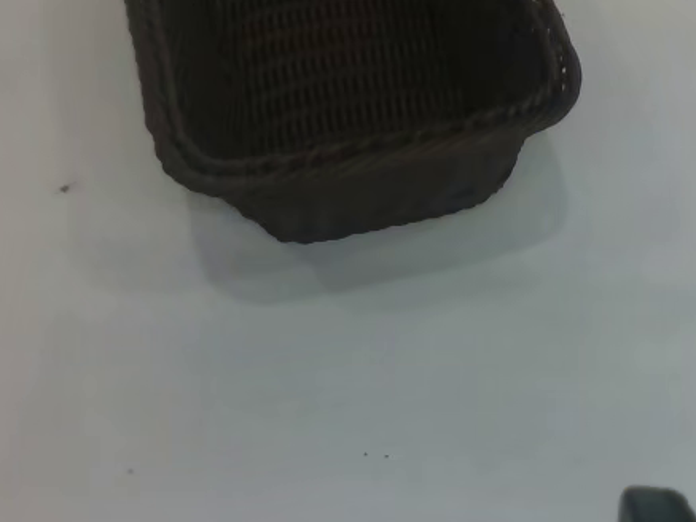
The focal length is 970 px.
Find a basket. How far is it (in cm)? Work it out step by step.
Pixel: (365, 198)
Edge pixels: (140, 85), (580, 85)
Span in pixels = 580 - 140 = 440 px
Real span ~ 19.9 cm
Depth = focal length * real span / span in pixels = 970 * 19.9 / 440 = 43.9 cm
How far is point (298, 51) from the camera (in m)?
0.581
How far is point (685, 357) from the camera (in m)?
0.488
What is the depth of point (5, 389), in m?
0.469
